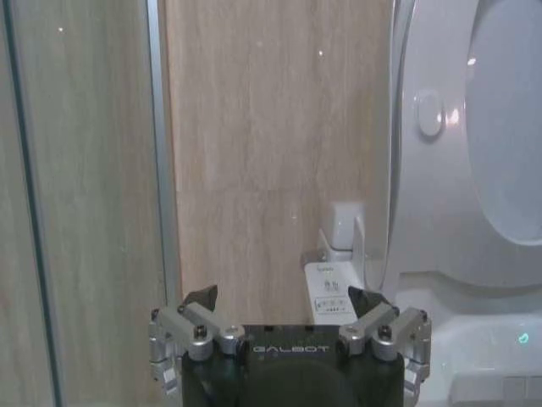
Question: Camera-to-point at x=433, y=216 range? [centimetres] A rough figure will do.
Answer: 38 cm

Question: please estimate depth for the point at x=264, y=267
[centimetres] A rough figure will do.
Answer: 74 cm

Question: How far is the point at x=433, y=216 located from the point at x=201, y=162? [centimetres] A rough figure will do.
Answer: 53 cm

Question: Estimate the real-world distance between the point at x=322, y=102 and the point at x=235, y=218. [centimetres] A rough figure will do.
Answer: 31 cm

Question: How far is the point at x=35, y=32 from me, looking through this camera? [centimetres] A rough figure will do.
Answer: 66 cm

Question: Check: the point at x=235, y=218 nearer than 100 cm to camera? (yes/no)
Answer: yes

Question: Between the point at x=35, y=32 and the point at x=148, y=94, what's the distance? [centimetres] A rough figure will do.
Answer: 29 cm

